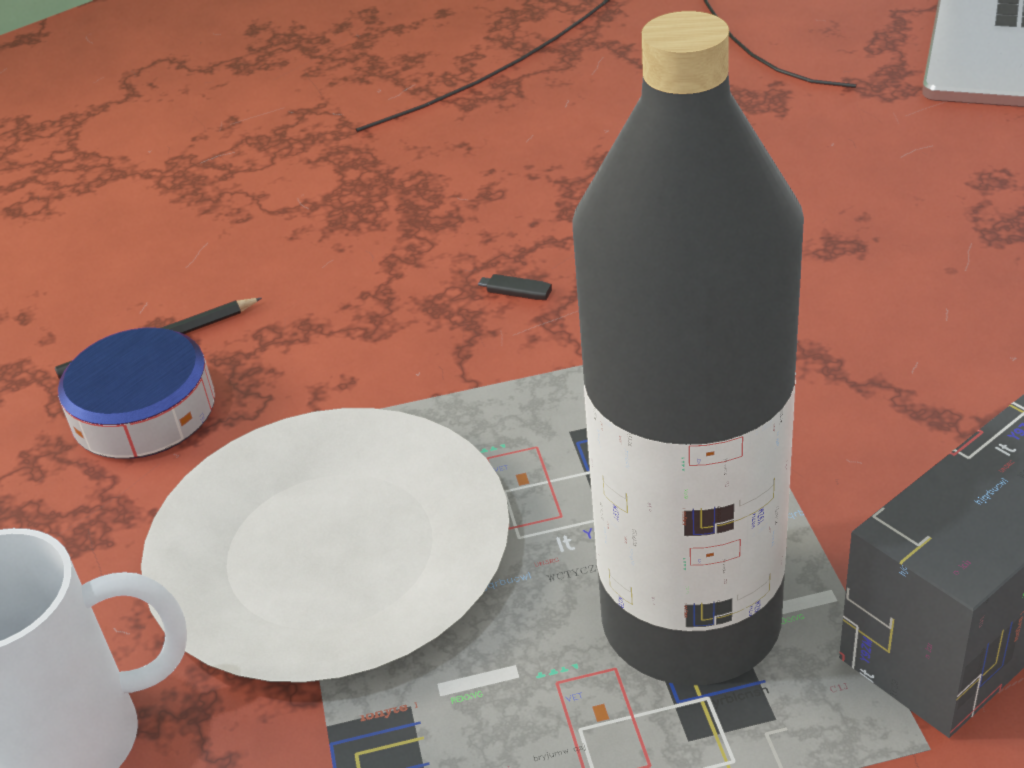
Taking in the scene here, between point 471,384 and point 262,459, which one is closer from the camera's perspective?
point 262,459

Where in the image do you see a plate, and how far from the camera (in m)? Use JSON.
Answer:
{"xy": [328, 543], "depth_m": 0.747}

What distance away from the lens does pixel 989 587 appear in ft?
1.90

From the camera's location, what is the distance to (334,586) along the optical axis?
72.4 centimetres

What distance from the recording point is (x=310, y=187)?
1.02 metres

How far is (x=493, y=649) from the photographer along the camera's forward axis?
690 millimetres

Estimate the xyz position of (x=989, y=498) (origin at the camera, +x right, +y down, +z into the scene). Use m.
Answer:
(0.207, 0.050, 0.617)

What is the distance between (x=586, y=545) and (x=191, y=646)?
20.4 centimetres

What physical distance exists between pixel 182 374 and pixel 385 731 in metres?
0.26

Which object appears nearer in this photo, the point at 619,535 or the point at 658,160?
the point at 658,160

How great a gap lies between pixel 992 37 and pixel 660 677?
2.098 ft

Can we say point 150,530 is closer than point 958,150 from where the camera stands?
Yes

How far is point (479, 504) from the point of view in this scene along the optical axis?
746 millimetres

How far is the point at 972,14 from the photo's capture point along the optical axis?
1101 mm

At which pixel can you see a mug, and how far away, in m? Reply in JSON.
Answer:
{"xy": [69, 658], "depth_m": 0.606}

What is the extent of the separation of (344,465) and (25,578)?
0.20 m

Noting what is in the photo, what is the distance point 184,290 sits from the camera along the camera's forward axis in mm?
938

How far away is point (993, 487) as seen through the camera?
62.1cm

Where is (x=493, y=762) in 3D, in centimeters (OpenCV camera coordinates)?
(-0.8, 17.1, 64.1)
